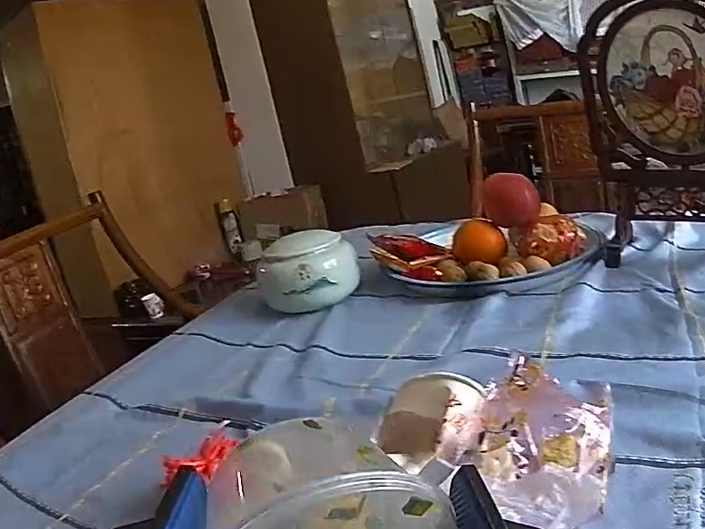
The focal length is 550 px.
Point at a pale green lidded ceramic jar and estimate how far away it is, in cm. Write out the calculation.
Pixel: (307, 272)
Endpoints: (256, 281), (358, 261)
Size in the image = sqrt((358 - 256)^2 + (281 - 261)^2) = 104 px
True size ≈ 13.7 cm
Depth = focal length * true size / size in the image = 550 * 13.7 / 104 = 72.5 cm
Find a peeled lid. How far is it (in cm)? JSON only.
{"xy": [431, 415], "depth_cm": 34.8}
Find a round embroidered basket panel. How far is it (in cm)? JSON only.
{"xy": [673, 88], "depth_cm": 53.8}
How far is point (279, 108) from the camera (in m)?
2.60
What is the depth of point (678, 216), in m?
0.61
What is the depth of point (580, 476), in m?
0.27
